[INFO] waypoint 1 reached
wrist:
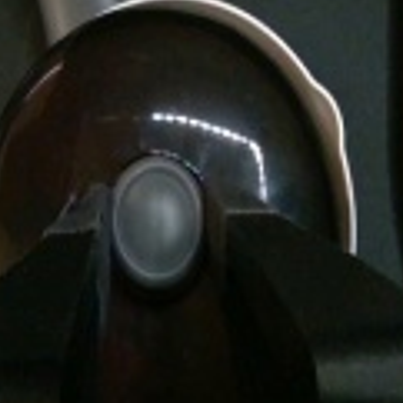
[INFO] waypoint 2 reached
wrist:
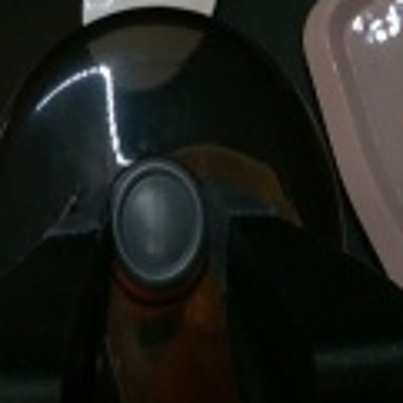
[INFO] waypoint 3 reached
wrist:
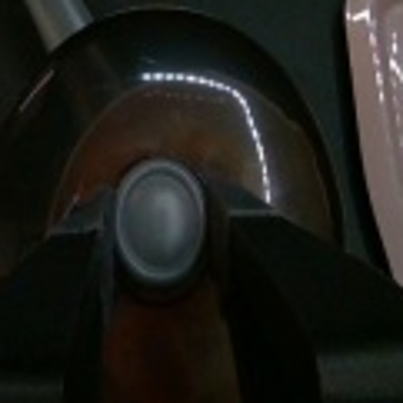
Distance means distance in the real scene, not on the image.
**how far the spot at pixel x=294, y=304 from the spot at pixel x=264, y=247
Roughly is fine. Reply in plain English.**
The distance is about 2 cm.

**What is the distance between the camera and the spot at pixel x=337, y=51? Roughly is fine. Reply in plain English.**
Maybe 27 cm.

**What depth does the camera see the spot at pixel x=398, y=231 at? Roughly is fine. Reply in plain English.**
Roughly 24 cm from the viewpoint.

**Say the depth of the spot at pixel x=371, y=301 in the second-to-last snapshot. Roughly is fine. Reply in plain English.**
I'd say 9 cm.

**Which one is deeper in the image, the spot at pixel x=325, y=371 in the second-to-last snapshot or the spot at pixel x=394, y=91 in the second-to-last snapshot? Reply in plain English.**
The more distant is the spot at pixel x=394, y=91 in the second-to-last snapshot.

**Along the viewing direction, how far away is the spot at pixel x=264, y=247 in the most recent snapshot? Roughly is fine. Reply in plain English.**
I'd say 10 cm.

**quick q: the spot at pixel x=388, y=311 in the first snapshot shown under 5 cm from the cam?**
no

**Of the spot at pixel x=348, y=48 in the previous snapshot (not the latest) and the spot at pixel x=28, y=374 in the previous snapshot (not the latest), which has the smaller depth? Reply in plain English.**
The spot at pixel x=28, y=374 in the previous snapshot (not the latest) is closer to the camera.

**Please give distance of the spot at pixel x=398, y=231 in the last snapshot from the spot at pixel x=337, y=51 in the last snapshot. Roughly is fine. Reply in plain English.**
About 7 cm apart.

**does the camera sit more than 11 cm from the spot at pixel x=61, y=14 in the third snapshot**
yes

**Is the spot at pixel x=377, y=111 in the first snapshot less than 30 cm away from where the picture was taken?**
yes

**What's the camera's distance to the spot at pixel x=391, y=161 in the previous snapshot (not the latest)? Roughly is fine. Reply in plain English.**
Roughly 28 cm.

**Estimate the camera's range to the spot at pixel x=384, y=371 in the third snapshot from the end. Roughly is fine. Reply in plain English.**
It's about 8 cm away.

